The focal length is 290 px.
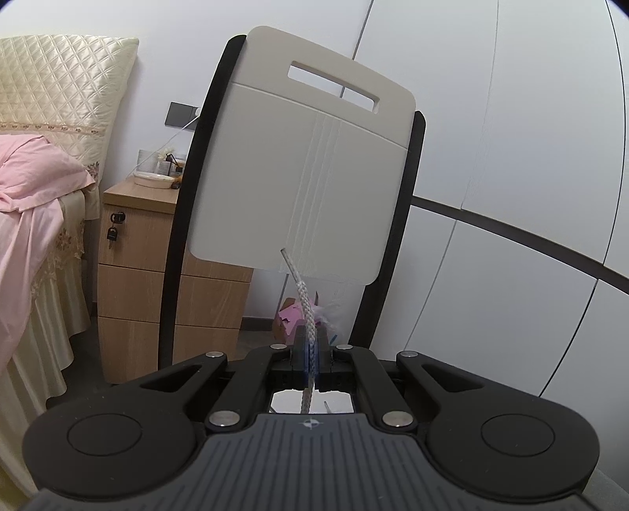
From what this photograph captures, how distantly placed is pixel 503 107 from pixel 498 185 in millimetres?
193

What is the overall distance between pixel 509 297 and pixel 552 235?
0.488 ft

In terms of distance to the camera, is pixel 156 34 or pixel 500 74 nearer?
pixel 500 74

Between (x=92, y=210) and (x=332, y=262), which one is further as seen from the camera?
(x=92, y=210)

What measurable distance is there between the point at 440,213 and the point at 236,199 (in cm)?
49.7

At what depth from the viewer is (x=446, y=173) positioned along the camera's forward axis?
63.7 cm

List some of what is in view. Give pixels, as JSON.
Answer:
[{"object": "white braided shoelace", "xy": [307, 303]}]

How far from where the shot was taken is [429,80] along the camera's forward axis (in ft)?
2.245

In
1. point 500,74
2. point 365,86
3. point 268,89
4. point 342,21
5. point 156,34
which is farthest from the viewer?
point 342,21

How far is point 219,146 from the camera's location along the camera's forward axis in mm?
335

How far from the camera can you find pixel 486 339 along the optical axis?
1.646 feet

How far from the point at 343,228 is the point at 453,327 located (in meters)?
0.361

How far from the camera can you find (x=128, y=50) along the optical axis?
630 mm

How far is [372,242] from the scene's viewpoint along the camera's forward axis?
451 millimetres

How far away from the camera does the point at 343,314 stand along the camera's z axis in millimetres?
920

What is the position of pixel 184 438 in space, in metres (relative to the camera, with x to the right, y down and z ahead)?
(-0.026, 0.037, 0.050)

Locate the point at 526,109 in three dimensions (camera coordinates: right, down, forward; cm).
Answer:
(46.2, -32.7, 43.8)

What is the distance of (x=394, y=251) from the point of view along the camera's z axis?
464mm
